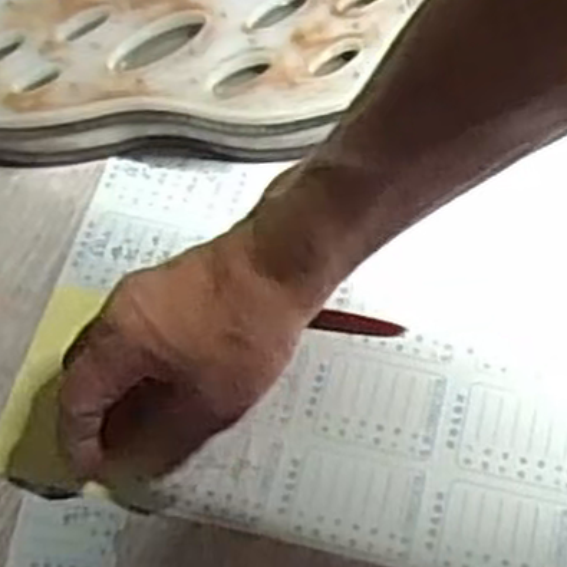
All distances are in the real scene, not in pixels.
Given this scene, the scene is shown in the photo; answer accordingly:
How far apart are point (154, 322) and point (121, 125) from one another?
16.1cm

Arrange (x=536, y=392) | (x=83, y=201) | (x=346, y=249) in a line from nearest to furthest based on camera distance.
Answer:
(x=346, y=249)
(x=536, y=392)
(x=83, y=201)

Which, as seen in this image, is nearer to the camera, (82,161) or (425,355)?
(425,355)

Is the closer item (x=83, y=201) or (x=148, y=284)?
(x=148, y=284)

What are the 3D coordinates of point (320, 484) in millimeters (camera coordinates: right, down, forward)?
(18, 95, 538)

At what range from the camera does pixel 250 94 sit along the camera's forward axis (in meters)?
0.58

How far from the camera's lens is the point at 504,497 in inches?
20.81

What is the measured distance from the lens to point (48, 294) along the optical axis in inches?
23.30

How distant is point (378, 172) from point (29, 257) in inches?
9.78

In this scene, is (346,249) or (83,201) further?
(83,201)

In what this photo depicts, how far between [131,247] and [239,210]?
6.0 centimetres

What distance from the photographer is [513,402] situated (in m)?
0.55

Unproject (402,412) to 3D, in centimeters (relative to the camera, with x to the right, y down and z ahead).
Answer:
(5.8, 6.3, 55.0)

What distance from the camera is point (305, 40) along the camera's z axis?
0.59 metres

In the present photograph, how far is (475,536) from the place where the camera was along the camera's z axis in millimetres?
521

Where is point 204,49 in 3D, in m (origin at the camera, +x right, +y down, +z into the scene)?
(-0.042, -0.126, 0.599)

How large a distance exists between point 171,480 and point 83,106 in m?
0.20

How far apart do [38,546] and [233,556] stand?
0.09m

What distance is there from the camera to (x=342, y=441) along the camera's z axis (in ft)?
1.79

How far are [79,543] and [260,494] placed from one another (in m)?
0.09

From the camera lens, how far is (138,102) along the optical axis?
1.932 ft

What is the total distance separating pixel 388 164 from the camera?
0.42m

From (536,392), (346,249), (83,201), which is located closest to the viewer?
(346,249)
